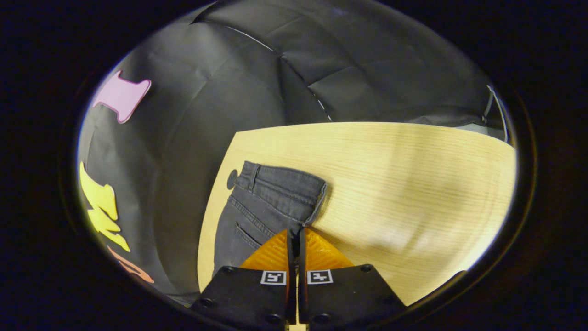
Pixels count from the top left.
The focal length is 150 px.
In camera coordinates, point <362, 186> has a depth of 5.3 inches.
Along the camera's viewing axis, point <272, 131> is 11.7 inches out.
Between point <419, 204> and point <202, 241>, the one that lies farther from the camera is point <202, 241>.
